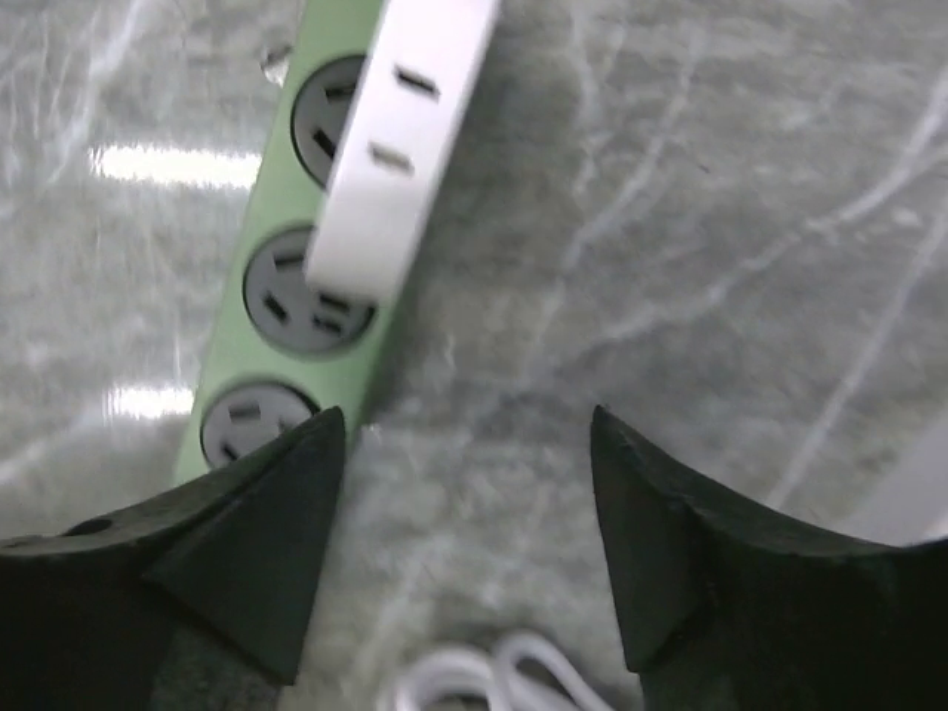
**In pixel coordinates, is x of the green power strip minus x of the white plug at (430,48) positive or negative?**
Negative.

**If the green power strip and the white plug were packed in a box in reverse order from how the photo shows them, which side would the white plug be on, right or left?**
Left.

